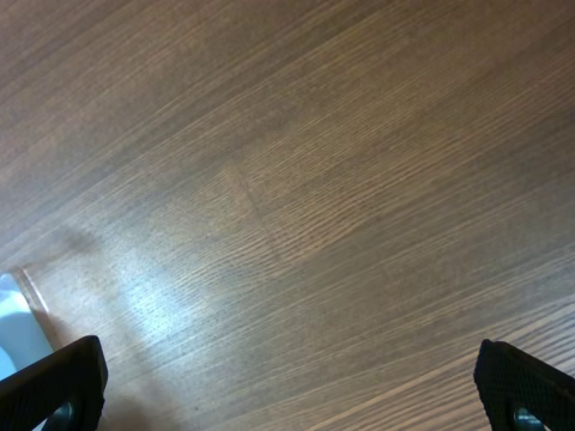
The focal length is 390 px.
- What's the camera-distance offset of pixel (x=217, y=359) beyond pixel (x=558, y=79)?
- Approximately 6.0cm.
